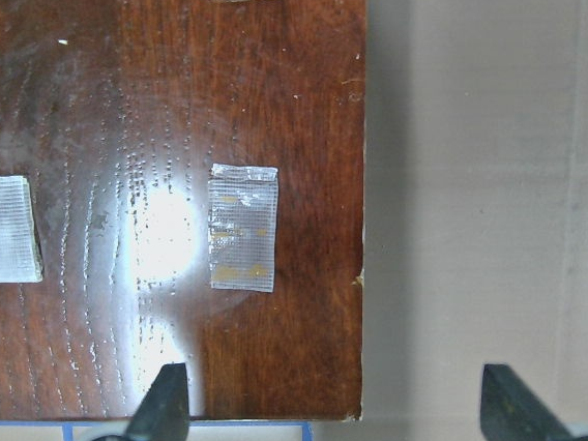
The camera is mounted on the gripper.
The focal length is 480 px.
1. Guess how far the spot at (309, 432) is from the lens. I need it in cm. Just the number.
46.6
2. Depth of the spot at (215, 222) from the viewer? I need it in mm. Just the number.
225
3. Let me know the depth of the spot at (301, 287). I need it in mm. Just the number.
229
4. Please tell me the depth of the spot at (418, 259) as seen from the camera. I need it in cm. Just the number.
43.0
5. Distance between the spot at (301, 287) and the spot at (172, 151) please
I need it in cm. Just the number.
8.7
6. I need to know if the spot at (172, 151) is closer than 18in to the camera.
yes
